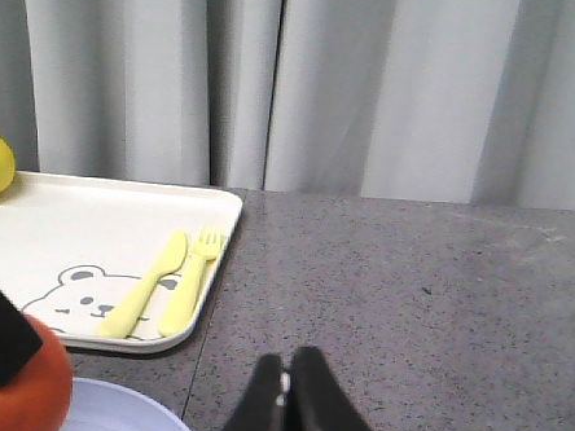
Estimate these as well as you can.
Between pixel (522, 99) and pixel (176, 238), the lens is nearest to pixel (176, 238).
The distance of pixel (522, 99) from pixel (385, 263) is about 257 millimetres.
Pixel (450, 131) is at a depth of 689 millimetres.
With pixel (385, 263) set to zero depth, pixel (395, 51) sits at 99 millimetres.
Measured from the camera, pixel (329, 240) is 608 millimetres away.
